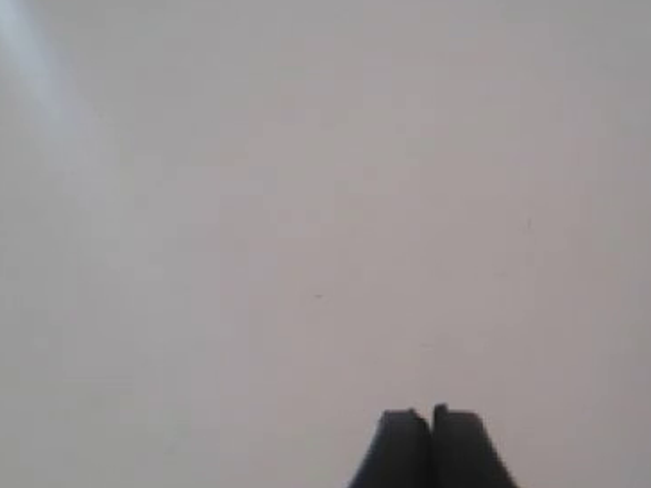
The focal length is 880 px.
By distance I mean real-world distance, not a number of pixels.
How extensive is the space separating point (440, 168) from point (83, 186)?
0.549 ft

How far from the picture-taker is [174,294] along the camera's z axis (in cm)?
35.5

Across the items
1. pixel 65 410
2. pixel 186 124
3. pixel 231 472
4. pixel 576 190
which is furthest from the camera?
pixel 186 124

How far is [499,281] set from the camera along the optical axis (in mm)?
324

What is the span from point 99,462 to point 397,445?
217 mm

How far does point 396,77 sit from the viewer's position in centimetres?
44.5

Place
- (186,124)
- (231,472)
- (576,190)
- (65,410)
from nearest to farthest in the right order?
1. (231,472)
2. (65,410)
3. (576,190)
4. (186,124)

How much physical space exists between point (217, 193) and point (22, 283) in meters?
0.087

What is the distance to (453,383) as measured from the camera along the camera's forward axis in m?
0.293

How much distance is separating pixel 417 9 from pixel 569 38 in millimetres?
94

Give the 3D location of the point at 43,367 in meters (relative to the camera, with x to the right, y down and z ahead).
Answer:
(-0.103, 0.045, 0.340)

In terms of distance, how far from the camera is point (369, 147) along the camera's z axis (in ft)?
1.326

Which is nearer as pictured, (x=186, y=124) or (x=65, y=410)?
(x=65, y=410)

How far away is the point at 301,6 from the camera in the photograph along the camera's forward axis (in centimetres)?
52.5

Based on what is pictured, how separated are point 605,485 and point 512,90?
0.219 meters

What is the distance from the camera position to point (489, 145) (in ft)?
1.272

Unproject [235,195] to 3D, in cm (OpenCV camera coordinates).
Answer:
(-4.0, -2.1, 39.6)

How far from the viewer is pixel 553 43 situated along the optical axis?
1.448 feet

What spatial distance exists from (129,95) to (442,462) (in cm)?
41.3

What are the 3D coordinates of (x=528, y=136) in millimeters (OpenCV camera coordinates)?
(91, -48, 387)

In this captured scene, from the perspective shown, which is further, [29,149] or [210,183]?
[29,149]

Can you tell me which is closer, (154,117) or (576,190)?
(576,190)

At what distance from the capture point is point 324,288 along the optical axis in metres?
0.340
